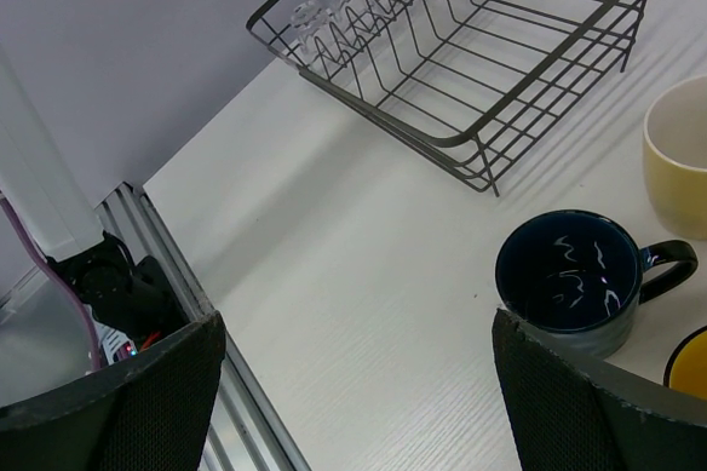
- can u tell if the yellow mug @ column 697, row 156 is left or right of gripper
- right
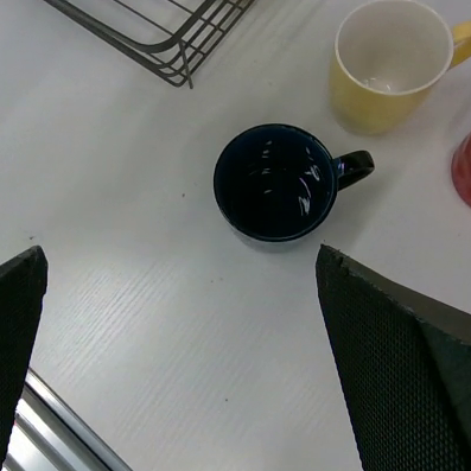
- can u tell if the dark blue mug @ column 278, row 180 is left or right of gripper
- right
